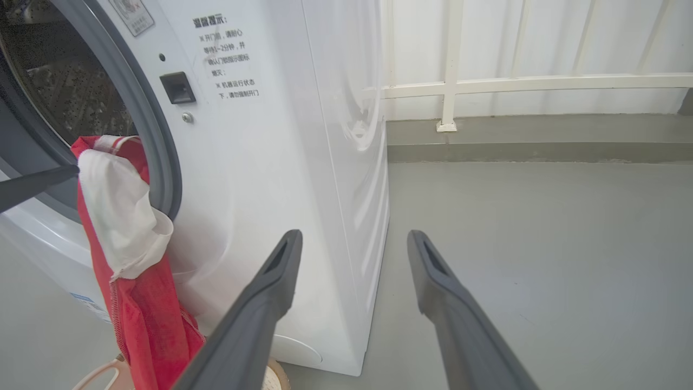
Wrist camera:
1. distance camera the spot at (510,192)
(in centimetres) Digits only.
73.7
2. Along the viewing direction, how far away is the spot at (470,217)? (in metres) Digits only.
0.677
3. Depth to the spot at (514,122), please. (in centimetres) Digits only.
94.5
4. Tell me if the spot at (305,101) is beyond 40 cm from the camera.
Nope.
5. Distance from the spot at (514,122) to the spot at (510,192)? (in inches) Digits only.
14.2
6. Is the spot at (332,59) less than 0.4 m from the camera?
Yep.
